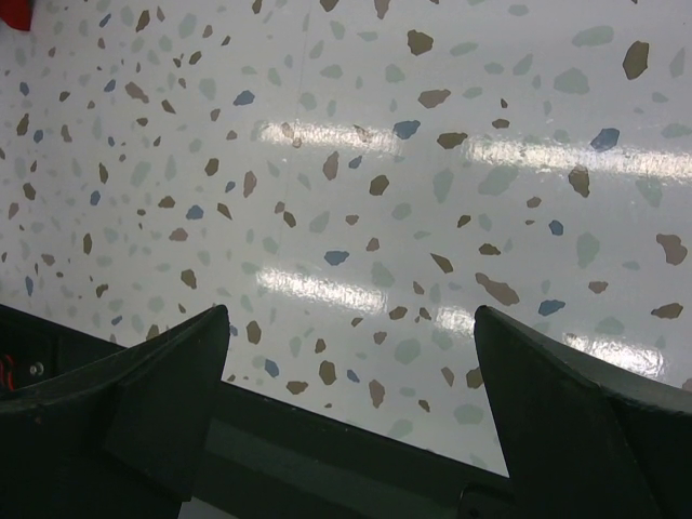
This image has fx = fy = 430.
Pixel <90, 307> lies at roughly 41.5 centimeters from the camera.
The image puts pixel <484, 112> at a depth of 26.9 centimeters.
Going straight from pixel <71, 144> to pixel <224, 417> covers 29.9 centimeters.
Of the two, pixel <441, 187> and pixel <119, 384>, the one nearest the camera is pixel <119, 384>.
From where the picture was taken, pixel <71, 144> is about 40.6 centimeters away.
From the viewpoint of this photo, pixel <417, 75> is 28.3 centimeters away.
